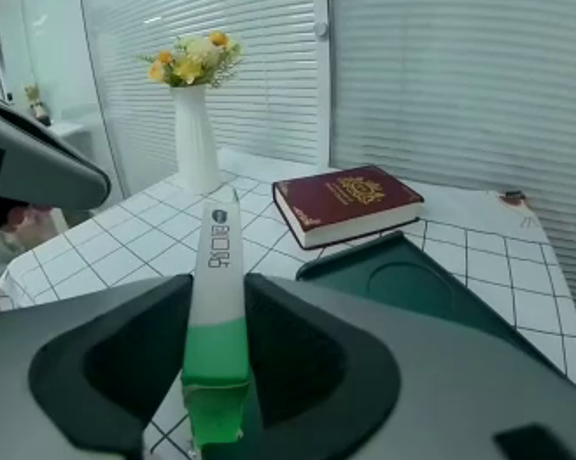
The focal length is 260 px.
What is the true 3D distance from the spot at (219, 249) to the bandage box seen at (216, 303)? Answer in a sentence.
The vector from the spot at (219, 249) to the bandage box seen at (216, 303) has a length of 28 millimeters.
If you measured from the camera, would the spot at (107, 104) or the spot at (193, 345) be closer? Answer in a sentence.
Between the spot at (107, 104) and the spot at (193, 345), the one more in the foreground is the spot at (193, 345).
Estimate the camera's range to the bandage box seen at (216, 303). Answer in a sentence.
Along the camera's viewing axis, the bandage box seen at (216, 303) is 112 millimeters out.
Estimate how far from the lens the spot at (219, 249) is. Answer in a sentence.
The range from the camera to the spot at (219, 249) is 128 millimeters.
